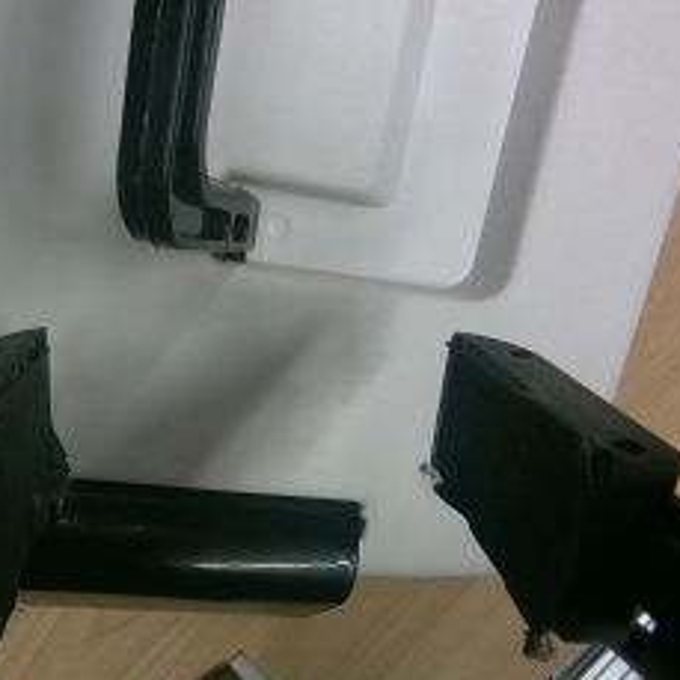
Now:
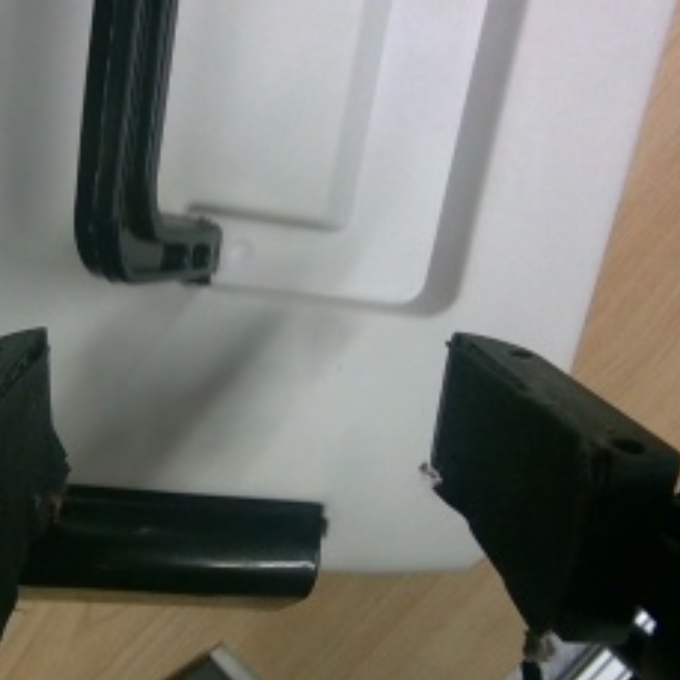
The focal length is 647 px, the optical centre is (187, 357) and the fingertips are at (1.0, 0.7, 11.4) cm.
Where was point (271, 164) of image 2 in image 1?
[315, 130]
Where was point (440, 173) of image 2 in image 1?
[493, 146]
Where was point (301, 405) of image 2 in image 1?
[341, 396]
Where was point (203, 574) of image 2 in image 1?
[226, 578]
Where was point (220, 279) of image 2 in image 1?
[256, 257]
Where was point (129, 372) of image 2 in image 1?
[155, 358]
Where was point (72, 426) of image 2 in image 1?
[80, 423]
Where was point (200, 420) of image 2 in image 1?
[233, 411]
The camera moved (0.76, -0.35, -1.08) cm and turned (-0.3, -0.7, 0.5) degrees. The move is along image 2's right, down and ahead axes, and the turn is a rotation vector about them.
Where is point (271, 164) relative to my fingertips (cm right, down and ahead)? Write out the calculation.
In image 1: (315, 130)
Lens distortion: small
With the camera's turn undone = (315, 130) rotated by (0.3, 0.7, -0.5) degrees = (321, 124)
Parallax in x = 321 - 271 = 50 px
Pixels from centre = 321 - 187 = 134 px
Depth = (focal length · move right - pixels from centre · move ahead) / parallax = (647 · 0.76 - 134 · (-1.08)) / 50 = (491.72 - (-144.72)) / 50 = 636.44 / 50 = 12.7 cm
Right of the camera = (x - centre x) · depth / focal length = (271 - 187) · 12.7 / 647 = 1.6 cm
Down from the camera = (y - centre y) · depth / focal length = (164 - 357) · 12.7 / 647 = -3.8 cm
Offset = (right, down, depth) - fingertips = (1.6, -3.8, 12.7) - (1.0, 0.7, 11.4) = (0.6, -4.5, 1.3) cm
Would closing now pinch that exact spot? no
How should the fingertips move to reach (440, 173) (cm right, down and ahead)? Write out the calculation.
In image 1: (493, 146)
Lens distortion: small
With the camera's turn undone = (493, 146) rotated by (0.3, 0.7, -0.5) degrees = (501, 138)
Parallax in x = 501 - 440 = 61 px
Pixels from centre = 501 - 187 = 314 px
Depth = (focal length · move right - pixels from centre · move ahead) / parallax = (647 · 0.76 - 314 · (-1.08)) / 61 = (491.72 - (-339.12)) / 61 = 830.84 / 61 = 13.6 cm
Right of the camera = (x - centre x) · depth / focal length = (440 - 187) · 13.6 / 647 = 5.3 cm
Down from the camera = (y - centre y) · depth / focal length = (173 - 357) · 13.6 / 647 = -3.9 cm
Offset = (right, down, depth) - fingertips = (5.3, -3.9, 13.6) - (1.0, 0.7, 11.4) = (4.3, -4.6, 2.2) cm
Would closing now pinch that exact spot? no
